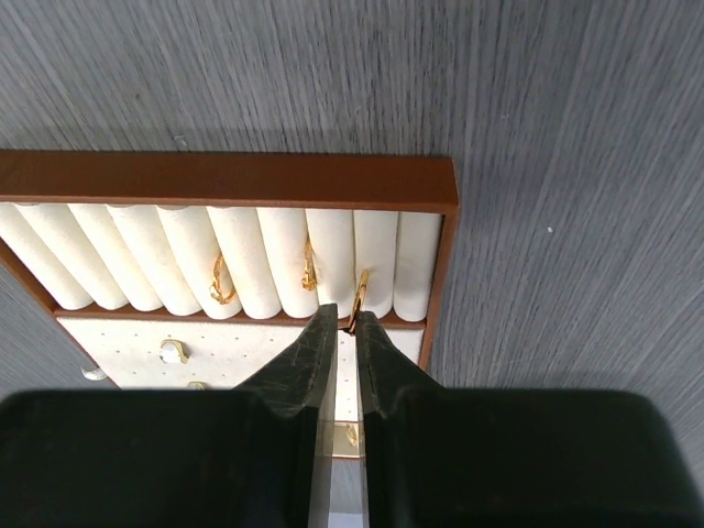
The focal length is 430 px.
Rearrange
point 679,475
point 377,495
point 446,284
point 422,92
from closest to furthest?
point 679,475
point 377,495
point 422,92
point 446,284

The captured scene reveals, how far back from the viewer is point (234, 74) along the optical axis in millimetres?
119

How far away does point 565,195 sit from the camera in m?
0.142

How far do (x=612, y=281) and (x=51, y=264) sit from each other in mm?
213

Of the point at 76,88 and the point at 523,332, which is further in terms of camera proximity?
the point at 523,332

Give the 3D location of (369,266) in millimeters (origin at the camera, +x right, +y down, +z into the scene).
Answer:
(5, 1, 143)

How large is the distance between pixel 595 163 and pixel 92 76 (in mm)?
151

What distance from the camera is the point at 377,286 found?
0.492 ft

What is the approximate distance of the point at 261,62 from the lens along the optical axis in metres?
0.116

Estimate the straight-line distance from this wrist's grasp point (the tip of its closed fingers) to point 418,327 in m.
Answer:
0.031

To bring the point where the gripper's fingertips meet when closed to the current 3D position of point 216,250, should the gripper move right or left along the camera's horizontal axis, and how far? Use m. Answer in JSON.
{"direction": "left", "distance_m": 0.043}

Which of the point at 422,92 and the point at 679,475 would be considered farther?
the point at 422,92

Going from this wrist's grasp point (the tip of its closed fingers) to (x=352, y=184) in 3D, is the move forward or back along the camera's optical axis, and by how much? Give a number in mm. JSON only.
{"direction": "back", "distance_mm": 23}

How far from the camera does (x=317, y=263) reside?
144 mm

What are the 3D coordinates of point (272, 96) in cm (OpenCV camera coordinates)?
(-2.3, -4.8, 12.3)

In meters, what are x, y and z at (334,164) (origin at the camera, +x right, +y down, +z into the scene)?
(-0.006, -0.030, 0.132)

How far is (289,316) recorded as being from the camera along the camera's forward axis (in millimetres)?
168

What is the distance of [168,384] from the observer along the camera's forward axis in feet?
0.692

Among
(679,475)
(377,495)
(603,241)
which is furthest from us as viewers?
(603,241)

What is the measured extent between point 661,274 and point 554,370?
0.078 metres

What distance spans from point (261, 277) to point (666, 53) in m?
0.132

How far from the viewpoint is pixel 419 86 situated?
0.388 ft

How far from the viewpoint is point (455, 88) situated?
0.118 m

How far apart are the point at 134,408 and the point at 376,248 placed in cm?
10.7

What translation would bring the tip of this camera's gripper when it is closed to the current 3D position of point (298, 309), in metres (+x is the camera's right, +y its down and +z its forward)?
(-0.018, -0.001, 0.013)

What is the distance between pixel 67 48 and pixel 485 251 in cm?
14.7
